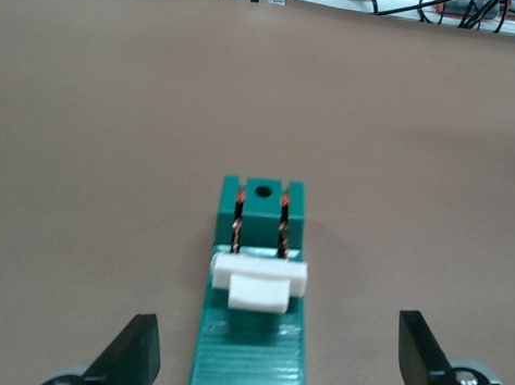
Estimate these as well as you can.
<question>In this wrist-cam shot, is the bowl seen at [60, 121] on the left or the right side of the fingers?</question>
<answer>not found</answer>
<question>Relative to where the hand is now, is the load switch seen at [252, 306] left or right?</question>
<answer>left</answer>
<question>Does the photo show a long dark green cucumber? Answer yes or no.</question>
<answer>no</answer>
